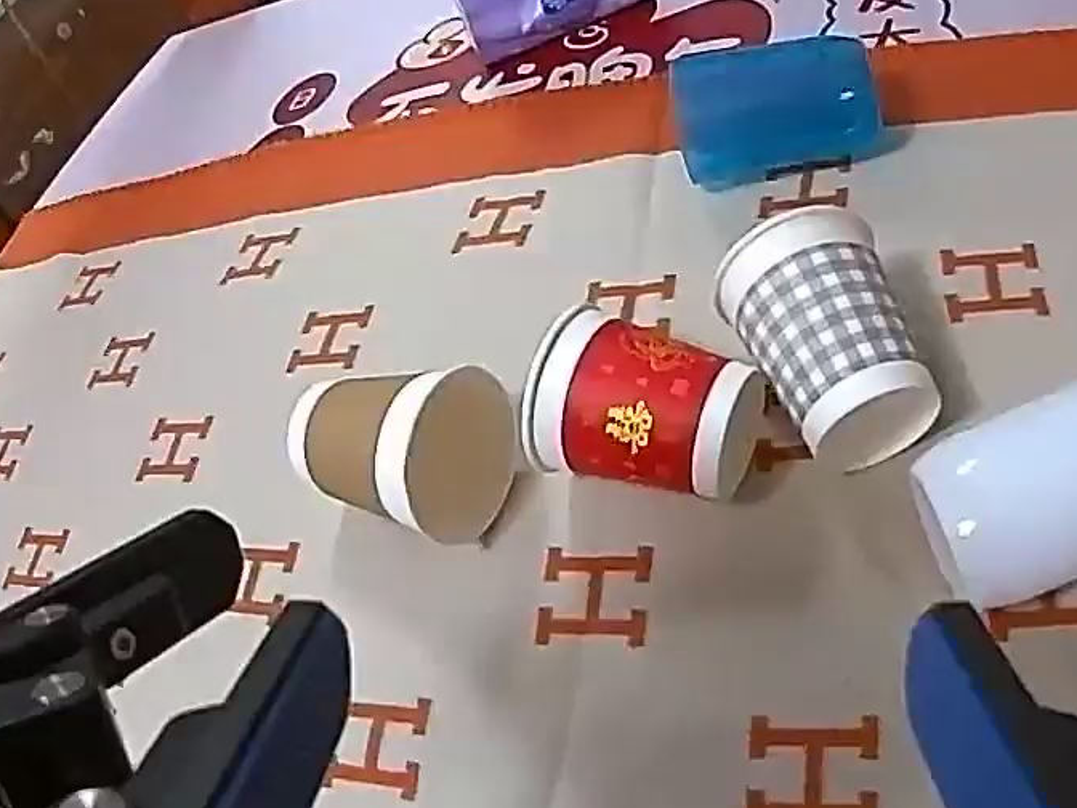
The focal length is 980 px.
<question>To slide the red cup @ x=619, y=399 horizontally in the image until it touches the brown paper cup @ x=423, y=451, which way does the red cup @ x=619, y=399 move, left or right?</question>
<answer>left</answer>
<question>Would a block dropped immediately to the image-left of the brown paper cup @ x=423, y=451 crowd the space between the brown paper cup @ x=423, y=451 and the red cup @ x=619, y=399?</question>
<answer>no</answer>
